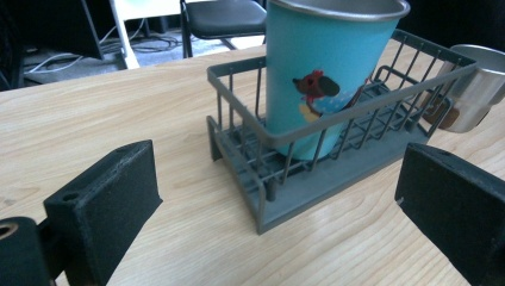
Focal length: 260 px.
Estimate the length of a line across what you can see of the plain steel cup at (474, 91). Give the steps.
Actual size: about 10.3 cm
Opposite edges: (469, 130), (481, 47)
Size in the image = sqrt((481 - 469)^2 + (130 - 47)^2) = 84 px
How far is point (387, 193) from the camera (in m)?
0.247
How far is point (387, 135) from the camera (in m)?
0.279
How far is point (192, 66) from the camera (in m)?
0.414
